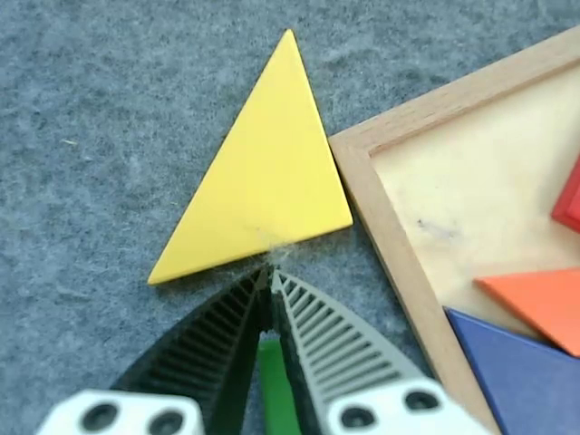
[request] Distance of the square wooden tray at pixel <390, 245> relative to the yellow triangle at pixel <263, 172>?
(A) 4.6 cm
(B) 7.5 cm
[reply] A
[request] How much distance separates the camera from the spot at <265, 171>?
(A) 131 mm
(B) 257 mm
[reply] A
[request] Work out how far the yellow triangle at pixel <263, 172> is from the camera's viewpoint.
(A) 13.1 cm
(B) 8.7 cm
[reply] A
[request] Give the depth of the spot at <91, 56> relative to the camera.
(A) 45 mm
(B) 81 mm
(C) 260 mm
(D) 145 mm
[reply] D
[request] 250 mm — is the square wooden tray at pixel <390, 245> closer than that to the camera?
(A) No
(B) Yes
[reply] B
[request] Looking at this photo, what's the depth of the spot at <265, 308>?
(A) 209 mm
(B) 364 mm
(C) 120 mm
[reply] C
